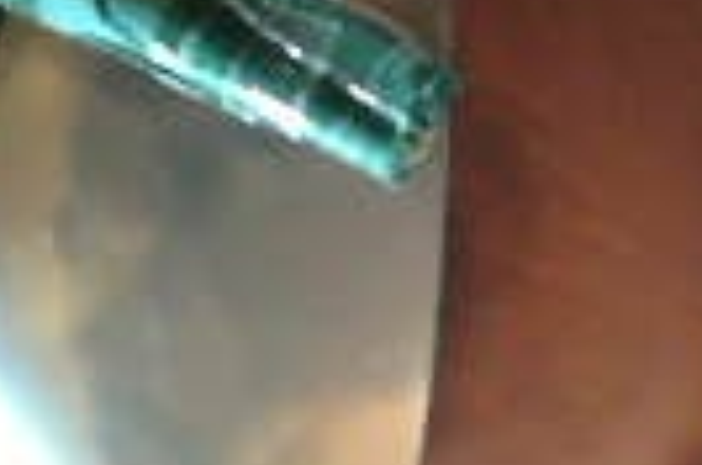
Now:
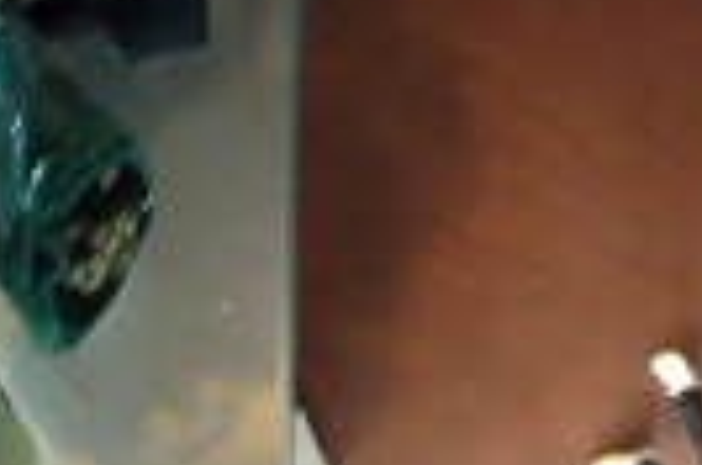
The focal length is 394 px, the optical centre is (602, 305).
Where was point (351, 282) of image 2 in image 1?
hidden
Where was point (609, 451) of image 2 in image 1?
out of view
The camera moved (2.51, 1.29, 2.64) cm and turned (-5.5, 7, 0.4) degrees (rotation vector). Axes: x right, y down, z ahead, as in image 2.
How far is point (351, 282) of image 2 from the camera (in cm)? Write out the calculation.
Match in image 1: hidden, so can't triangulate
Depth ≈ 76.2 cm
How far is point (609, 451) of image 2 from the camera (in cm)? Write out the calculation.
Match in image 1: out of view, so can't triangulate
Depth ≈ 145.2 cm
